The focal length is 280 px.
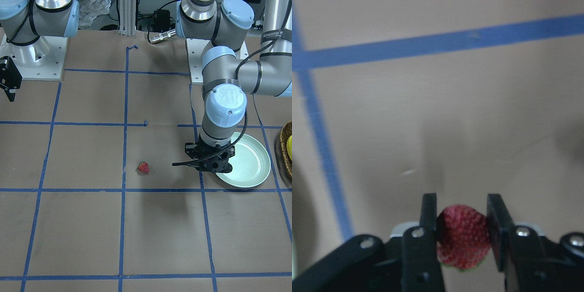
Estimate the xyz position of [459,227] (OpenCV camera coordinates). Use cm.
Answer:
(1.0, 3.9, 13.7)

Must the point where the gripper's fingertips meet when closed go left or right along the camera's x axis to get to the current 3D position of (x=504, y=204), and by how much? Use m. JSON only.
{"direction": "right", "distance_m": 0.019}

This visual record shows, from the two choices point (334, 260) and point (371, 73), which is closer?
point (334, 260)

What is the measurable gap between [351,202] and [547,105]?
0.137m

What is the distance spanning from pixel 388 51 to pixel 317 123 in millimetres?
62

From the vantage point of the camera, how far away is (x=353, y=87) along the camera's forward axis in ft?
0.543

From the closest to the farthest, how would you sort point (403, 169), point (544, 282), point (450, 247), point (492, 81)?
point (544, 282)
point (450, 247)
point (492, 81)
point (403, 169)

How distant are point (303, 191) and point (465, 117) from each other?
11.6 cm

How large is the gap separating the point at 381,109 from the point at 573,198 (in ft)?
0.428

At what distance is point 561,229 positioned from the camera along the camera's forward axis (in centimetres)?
18.4

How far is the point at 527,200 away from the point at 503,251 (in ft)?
0.215

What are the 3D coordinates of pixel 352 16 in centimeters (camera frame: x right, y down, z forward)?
(-4.6, -7.0, 15.4)

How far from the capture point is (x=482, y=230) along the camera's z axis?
5.54 inches

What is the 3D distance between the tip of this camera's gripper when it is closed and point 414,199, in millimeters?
39

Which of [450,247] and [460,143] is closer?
[450,247]

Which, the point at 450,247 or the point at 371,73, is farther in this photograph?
the point at 371,73

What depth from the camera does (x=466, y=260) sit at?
0.452 feet

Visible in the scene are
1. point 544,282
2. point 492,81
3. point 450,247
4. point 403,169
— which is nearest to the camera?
point 544,282

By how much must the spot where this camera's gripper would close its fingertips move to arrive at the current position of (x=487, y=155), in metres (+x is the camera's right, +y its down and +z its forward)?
(0.016, -0.032, 0.013)

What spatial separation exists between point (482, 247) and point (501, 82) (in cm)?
8.9

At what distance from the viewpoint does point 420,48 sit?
0.512 feet

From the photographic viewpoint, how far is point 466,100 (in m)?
0.163

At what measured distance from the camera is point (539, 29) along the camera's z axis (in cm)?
14.9

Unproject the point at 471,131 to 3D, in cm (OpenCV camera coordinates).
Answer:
(2.0, -0.9, 16.8)

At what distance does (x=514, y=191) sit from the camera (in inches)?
7.01

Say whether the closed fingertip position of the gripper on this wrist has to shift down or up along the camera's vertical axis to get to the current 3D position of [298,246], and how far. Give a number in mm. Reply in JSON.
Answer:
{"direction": "down", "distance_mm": 33}

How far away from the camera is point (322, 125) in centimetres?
17.4
